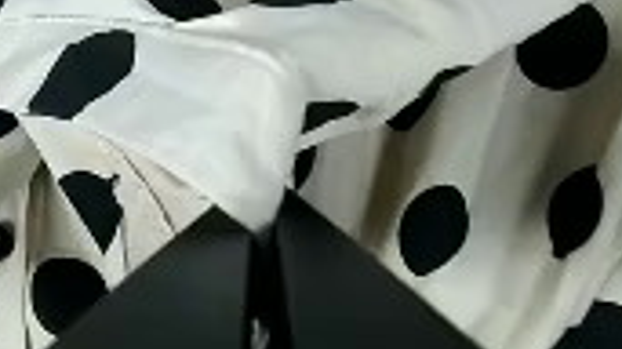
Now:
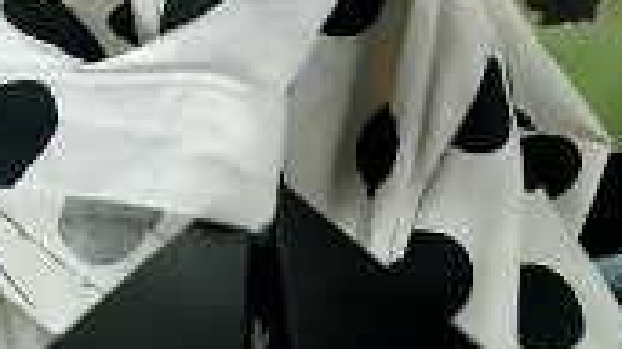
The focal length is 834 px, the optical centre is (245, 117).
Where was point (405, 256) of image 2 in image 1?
[583, 323]
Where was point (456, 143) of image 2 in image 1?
out of view
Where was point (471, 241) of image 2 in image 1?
out of view
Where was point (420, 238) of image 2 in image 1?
[601, 307]
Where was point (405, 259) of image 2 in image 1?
[583, 326]
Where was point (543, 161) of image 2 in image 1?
out of view
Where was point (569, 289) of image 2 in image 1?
out of view
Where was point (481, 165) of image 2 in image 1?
out of view
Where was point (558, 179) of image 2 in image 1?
out of view
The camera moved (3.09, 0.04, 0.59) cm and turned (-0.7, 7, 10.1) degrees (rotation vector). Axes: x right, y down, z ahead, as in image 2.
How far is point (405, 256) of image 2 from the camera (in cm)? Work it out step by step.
Same point in image 1: (583, 323)
Lens distortion: small
Corrected for the turn = (583, 323) rotated by (0.7, -7, -10.1) degrees = (497, 253)
Parallax in x = 497 - 405 = 92 px
Pixels from centre = 497 - 245 = 252 px
Depth = (focal length * move right - pixels from centre * move ahead) / parallax = (834 * 3.09 - 252 * 0.59) / 92 = (2577.06 - 148.68) / 92 = 2428.38 / 92 = 26.4 cm
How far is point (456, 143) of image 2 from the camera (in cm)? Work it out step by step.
Same point in image 1: out of view, so can't triangulate
Depth ≈ 25.4 cm
